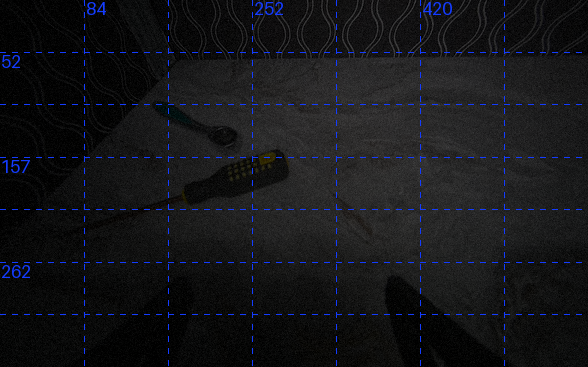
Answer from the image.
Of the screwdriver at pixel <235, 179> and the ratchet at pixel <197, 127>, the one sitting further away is the ratchet.
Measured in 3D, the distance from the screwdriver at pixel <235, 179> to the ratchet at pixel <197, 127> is 11.3 cm.
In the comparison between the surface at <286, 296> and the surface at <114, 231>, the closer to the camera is the surface at <286, 296>.
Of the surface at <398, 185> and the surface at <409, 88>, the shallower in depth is the surface at <398, 185>.
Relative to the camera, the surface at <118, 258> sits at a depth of 15.9 cm.
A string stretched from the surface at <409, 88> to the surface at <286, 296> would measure 29.4 cm.
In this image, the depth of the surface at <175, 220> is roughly 17.7 cm.
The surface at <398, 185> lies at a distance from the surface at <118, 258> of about 23.9 cm.
